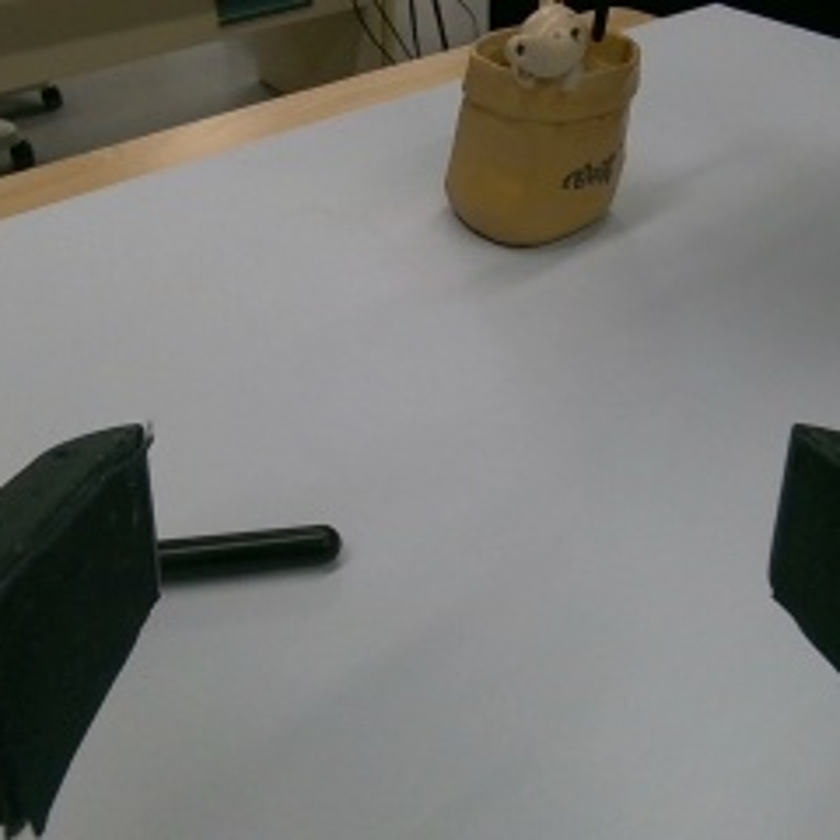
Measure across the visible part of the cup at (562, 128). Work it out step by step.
True size: about 7.3 cm
Edges: (461, 110), (623, 139)
Size in pixels = sqrt((623 - 461)^2 + (139 - 110)^2) = 165 px
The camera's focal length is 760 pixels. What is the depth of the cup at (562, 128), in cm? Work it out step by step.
Distance = focal length * true size / size in pixels = 760 * 7.3 / 165 = 33.6 cm
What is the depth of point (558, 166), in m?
0.328
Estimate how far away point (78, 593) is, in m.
0.077
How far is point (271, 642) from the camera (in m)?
0.211
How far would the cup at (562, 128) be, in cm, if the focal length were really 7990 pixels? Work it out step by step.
Distance = focal length * true size / size in pixels = 7990 * 7.3 / 165 = 353.5 cm
